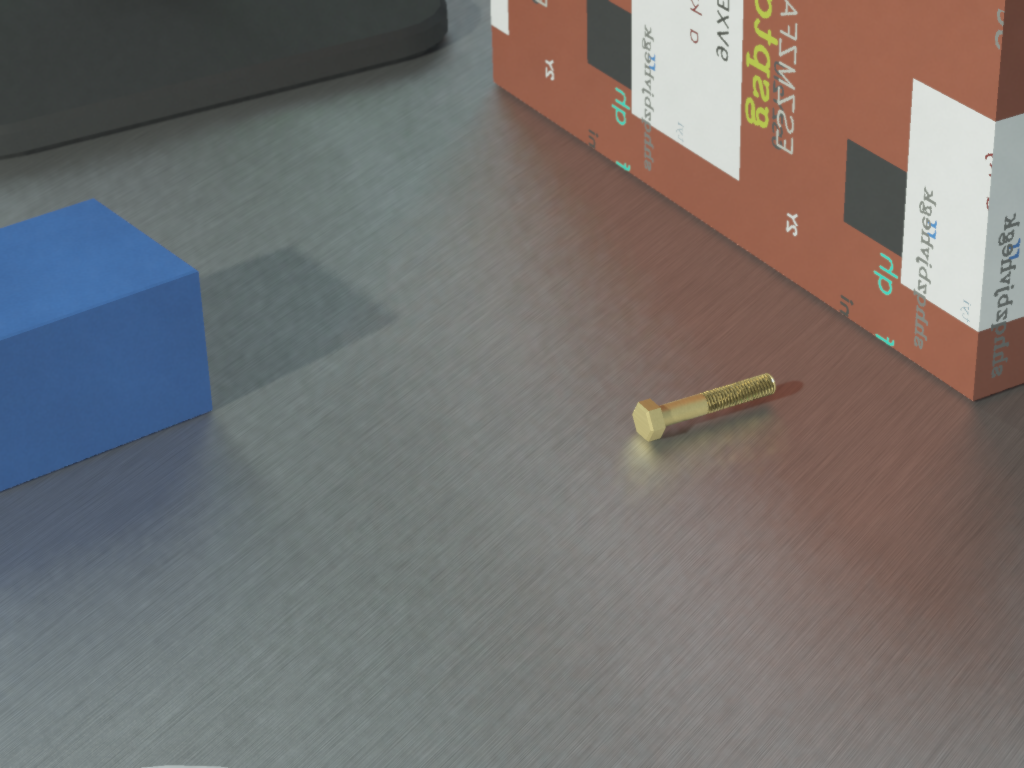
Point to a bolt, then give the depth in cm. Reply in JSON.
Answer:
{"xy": [698, 405], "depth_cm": 54.0}

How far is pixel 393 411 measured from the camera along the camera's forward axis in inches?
21.71

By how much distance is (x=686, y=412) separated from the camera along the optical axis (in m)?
0.539

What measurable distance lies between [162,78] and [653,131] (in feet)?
0.483

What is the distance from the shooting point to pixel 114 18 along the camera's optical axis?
2.398ft

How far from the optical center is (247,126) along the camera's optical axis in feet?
2.251

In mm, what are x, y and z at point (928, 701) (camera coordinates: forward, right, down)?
(457, 77, 59)

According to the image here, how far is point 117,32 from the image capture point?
72.1 centimetres

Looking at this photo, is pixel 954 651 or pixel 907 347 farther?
pixel 907 347

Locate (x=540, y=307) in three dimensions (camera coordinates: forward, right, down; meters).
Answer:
(0.591, 0.007, -0.018)

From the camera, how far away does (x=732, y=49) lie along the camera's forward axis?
0.593m

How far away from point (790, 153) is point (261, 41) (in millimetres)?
195

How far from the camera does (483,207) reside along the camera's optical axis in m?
0.639

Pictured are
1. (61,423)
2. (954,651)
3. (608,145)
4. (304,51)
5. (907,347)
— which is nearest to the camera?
(954,651)

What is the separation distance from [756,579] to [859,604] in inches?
0.85

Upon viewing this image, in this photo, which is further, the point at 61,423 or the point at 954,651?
the point at 61,423

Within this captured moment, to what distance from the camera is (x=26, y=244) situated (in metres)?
0.548

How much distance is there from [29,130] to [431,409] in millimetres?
179
